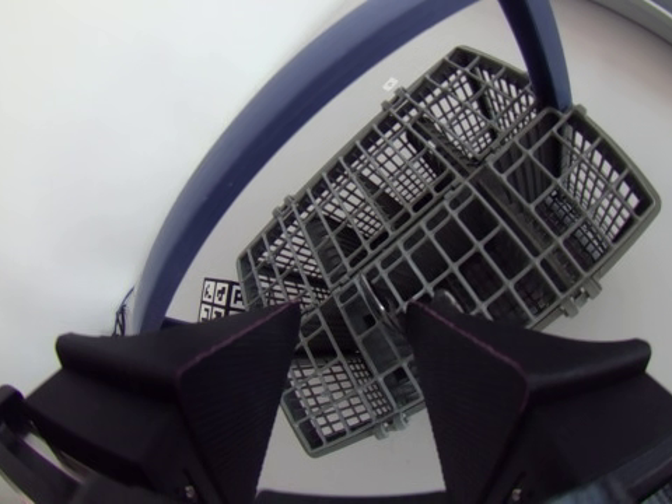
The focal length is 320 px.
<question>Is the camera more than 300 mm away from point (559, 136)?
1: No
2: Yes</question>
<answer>1</answer>
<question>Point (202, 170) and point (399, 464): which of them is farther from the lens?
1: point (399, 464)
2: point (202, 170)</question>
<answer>1</answer>
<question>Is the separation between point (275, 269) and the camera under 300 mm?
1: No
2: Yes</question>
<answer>2</answer>
